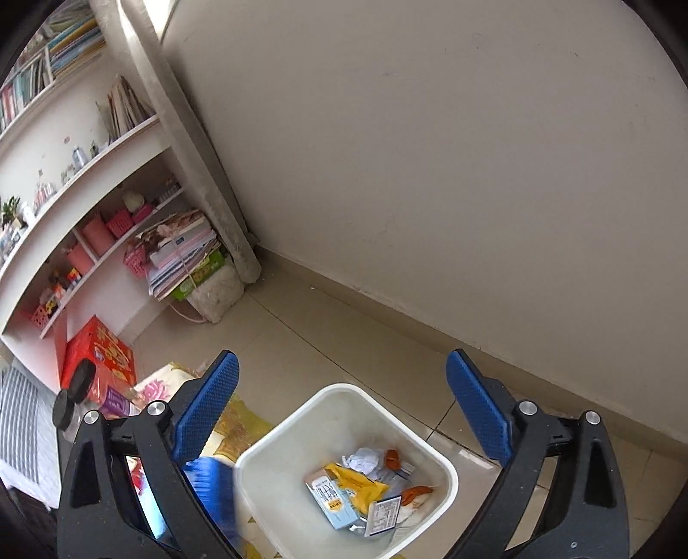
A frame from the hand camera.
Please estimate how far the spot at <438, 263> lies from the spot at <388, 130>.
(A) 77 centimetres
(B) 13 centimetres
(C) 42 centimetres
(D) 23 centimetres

D

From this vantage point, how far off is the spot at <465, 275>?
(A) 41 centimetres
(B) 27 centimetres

A

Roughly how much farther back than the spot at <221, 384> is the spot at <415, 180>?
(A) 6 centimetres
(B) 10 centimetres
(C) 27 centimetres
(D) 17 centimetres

C

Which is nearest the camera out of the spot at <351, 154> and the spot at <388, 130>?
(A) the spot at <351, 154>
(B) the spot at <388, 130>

B

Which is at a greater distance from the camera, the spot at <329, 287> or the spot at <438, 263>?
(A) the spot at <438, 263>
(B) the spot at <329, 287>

B

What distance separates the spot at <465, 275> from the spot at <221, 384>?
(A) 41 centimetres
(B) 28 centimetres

A

